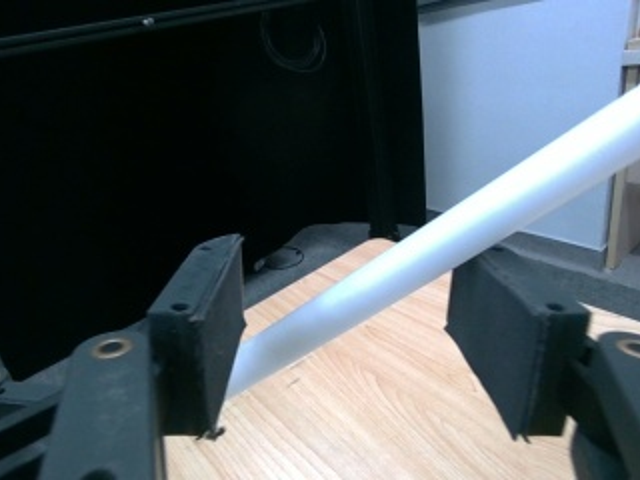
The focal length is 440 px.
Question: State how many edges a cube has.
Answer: A cube has twelve edges.

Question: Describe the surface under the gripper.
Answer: A light wood-grain tabletop.

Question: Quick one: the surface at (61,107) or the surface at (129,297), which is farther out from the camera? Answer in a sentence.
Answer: It's the surface at (129,297).

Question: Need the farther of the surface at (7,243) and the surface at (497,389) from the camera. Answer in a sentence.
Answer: The farther one is the surface at (7,243).

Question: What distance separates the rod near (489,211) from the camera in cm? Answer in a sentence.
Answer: That's 10.1 cm.

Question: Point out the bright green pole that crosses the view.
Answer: The pole is white, not green.

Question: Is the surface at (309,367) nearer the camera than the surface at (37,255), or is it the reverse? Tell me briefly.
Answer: The surface at (309,367), I think.

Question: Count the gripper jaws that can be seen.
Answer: There are two gripper jaws.

